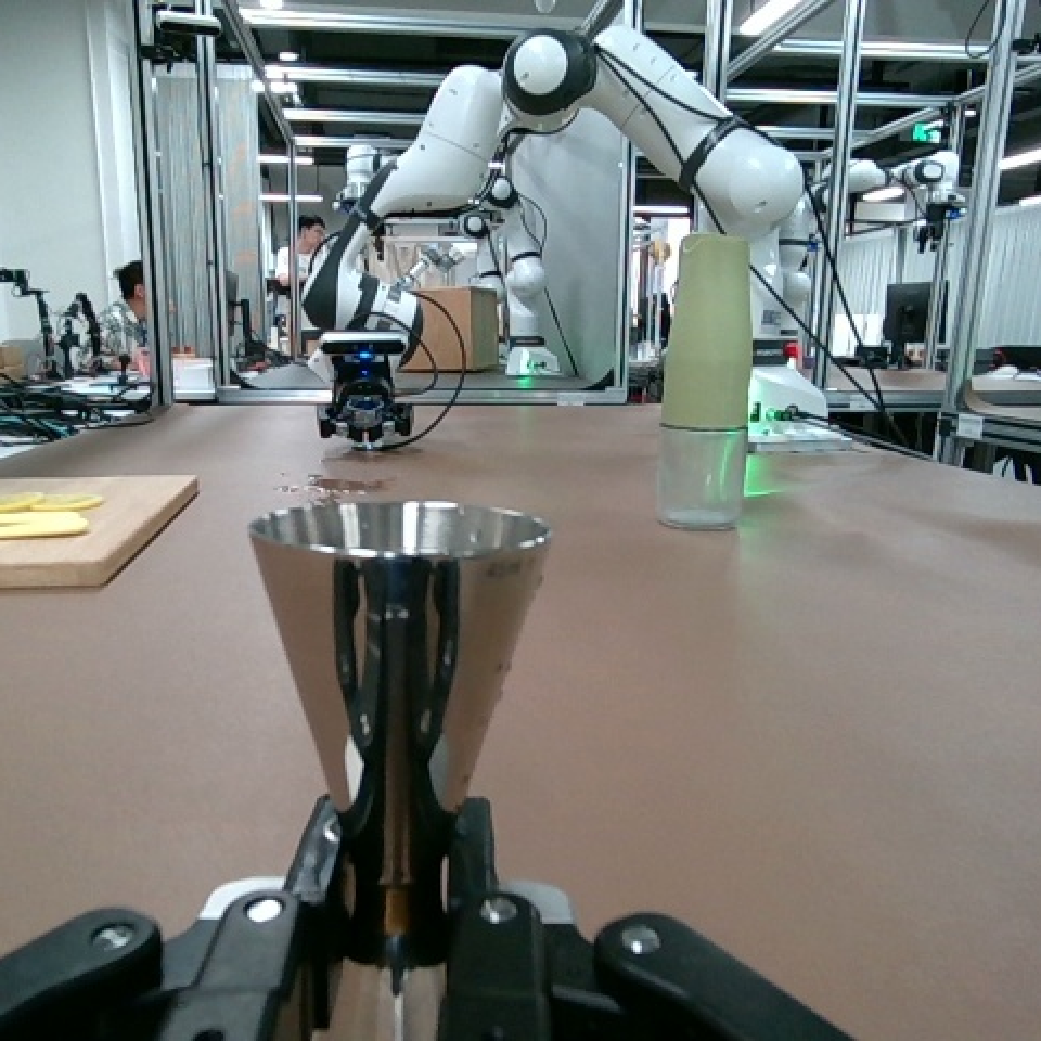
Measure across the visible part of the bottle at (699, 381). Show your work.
Real span ≈ 6.6 cm
Opposite edges: (663, 379), (746, 384)
Span in the image = √((746 − 663)² + (384 − 379)²) = 83 px
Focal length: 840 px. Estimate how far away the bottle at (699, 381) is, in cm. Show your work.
Distance = focal length × real span / span in the image = 840 × 6.6 / 83 = 66.8 cm
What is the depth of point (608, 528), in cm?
69.9
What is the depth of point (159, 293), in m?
1.73
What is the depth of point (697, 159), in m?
1.06
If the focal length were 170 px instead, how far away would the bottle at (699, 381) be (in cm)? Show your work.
Distance = focal length × real span / span in the image = 170 × 6.6 / 83 = 13.5 cm
